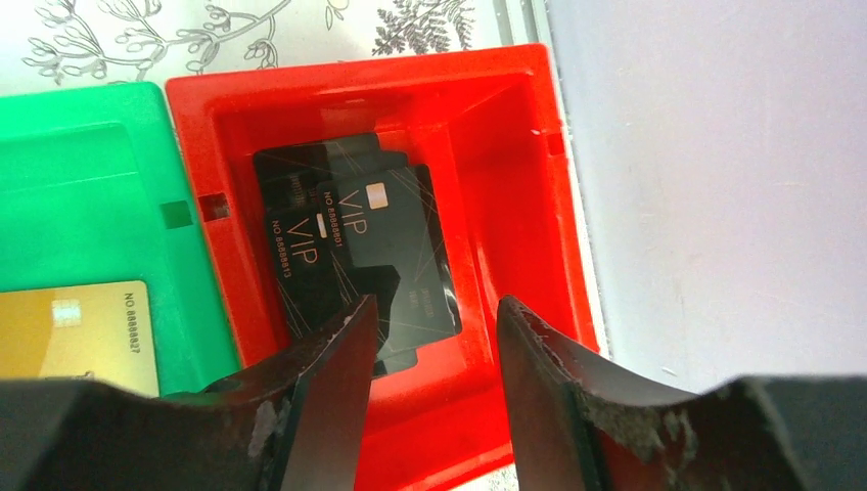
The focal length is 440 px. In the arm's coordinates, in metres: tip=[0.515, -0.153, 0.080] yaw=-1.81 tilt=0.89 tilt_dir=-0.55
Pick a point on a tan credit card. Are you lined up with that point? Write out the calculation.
Tan credit card: at (77, 327)
Where the gripper would land, going straight down: (389, 285)
Error right in the image: about -0.125 m
Error up in the image: about -0.012 m
Image right, in the arm's axes = (cos(yaw), sin(yaw)) = (cos(-1.81), sin(-1.81)) = (-0.237, -0.972)
Image up, in the arm's axes = (-sin(yaw), cos(yaw)) = (0.972, -0.237)
Move = error right * image right + error up * image up = -0.125 * (-0.237, -0.972) + (-0.012) * (0.972, -0.237) = (0.018, 0.124) m
New position = tip + move = (0.515, -0.153) + (0.018, 0.124) = (0.533, -0.029) m
Distance to move = sqrt(0.018^2 + 0.124^2) = 0.125 m
Lined up (within 0.02 m)? 0.125 >= 0.02, so no
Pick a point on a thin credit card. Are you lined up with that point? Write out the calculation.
Thin credit card: at (386, 232)
Where the gripper would land, going straight down: (389, 285)
Error right in the image: about -0.001 m
Error up in the image: about 0.025 m
Image right, in the arm's axes = (cos(yaw), sin(yaw)) = (cos(-1.81), sin(-1.81)) = (-0.237, -0.972)
Image up, in the arm's axes = (-sin(yaw), cos(yaw)) = (0.972, -0.237)
Move = error right * image right + error up * image up = -0.001 * (-0.237, -0.972) + 0.025 * (0.972, -0.237) = (0.025, -0.005) m
New position = tip + move = (0.515, -0.153) + (0.025, -0.005) = (0.540, -0.158) m
Distance to move = sqrt(0.025^2 + (-0.005)^2) = 0.025 m
Lined up (within 0.02 m)? 0.025 >= 0.02, so no
